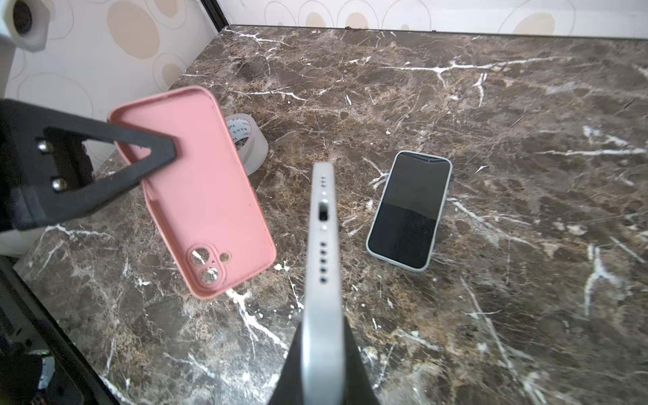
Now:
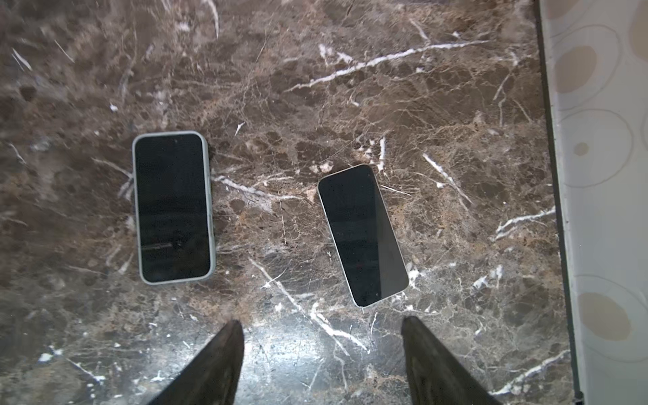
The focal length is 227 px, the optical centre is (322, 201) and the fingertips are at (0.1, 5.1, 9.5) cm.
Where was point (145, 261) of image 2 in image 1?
[373, 235]
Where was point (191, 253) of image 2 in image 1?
[410, 245]
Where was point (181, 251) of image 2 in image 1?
[403, 239]
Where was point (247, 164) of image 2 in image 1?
[482, 197]
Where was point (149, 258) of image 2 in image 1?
[376, 234]
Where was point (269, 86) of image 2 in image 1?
[520, 146]
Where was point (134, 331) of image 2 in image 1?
[340, 284]
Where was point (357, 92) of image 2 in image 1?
[632, 172]
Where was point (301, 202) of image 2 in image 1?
[536, 251]
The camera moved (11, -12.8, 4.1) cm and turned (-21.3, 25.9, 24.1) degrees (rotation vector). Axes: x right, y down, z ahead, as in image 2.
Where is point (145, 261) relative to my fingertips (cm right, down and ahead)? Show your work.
In image 1: (373, 235)
Lens distortion: small
Corrected for the turn = (373, 235) rotated by (21.3, -25.9, -24.1) degrees = (262, 148)
Parallax in x = 262 − 145 = 117 px
Pixels from centre = 262 − 322 = -60 px
Depth = (focal length × move right − pixels from centre × move ahead) ÷ parallax = (227 × 11 − (-60) × 4.1) ÷ 117 = (2497 − (-246)) ÷ 117 = 2743 ÷ 117 = 23.4 cm
Right of the camera ≈ -18.3 cm
Down from the camera ≈ 5.8 cm
Offset = (right, down, depth) − fingertips = (-18.3, 5.8, 23.4) − (0.1, 5.1, 9.5) = (-18.4, 0.7, 13.9) cm
Would closing now pinch that exact spot? no
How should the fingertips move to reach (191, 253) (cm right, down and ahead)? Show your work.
In image 1: (410, 245)
Lens distortion: small
Corrected for the turn = (410, 245) rotated by (21.3, -25.9, -24.1) degrees = (298, 144)
Parallax in y = 144 − 253 = -109 px
Pixels from centre = 144 − 201 = -57 px
Depth = (focal length × move down − pixels from centre × move ahead) ÷ parallax = (227 × (-12.8) − (-57) × 4.1) ÷ (-109) = (-2905.6 − (-233.7)) ÷ (-109) = -2671.9 ÷ (-109) = 24.5 cm
Right of the camera ≈ -14.2 cm
Down from the camera ≈ 5.3 cm
Offset = (right, down, depth) − fingertips = (-14.2, 5.3, 24.5) − (0.1, 5.1, 9.5) = (-14.3, 0.2, 15.0) cm
Would closing now pinch that exact spot? no
